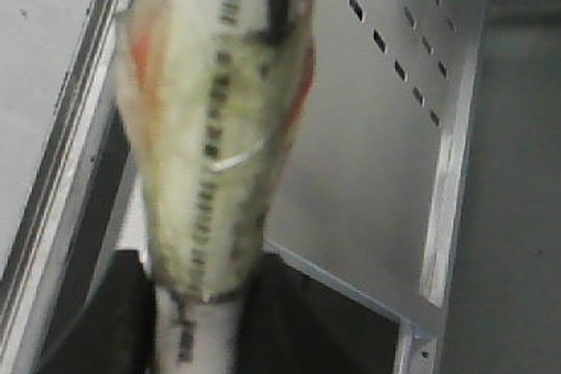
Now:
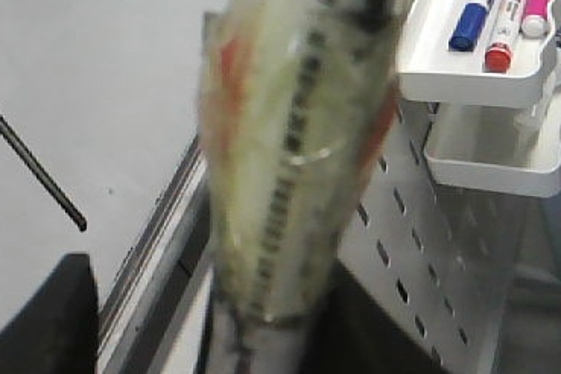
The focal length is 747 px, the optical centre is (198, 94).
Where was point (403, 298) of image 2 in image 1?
[381, 48]
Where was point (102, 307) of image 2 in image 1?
[46, 146]
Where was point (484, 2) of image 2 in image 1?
out of view
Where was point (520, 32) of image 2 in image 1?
out of view
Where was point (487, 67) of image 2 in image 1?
out of view
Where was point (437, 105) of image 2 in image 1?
out of view
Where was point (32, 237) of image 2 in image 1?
out of view
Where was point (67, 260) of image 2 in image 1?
on the gripper
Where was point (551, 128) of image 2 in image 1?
out of view
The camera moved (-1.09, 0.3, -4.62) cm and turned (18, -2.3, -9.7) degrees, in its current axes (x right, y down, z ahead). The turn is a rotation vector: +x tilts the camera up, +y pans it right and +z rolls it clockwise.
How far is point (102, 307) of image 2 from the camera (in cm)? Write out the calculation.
In image 1: (46, 146)
Lens distortion: small
Without the rotation = (46, 146) rotated by (-18, 2.3, 9.7) degrees = (40, 366)
Parallax in x = 40 - 102 = -62 px
Pixels from centre = 40 - 198 = -158 px
Depth = (focal length * move right - pixels from centre * move ahead) / parallax = (747 * (-1.09) - (-158) * (-4.62)) / (-62) = (-814.23 - 729.96) / (-62) = -1544.19 / (-62) = 24.9 cm
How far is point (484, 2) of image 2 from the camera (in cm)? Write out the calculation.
In image 1: out of view, so can't triangulate
Depth: about 47.9 cm
